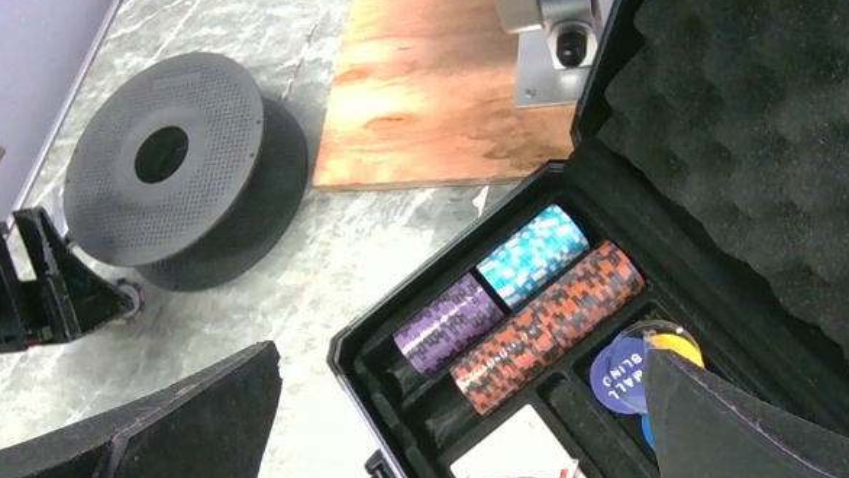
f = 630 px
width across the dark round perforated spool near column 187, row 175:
18.1 centimetres
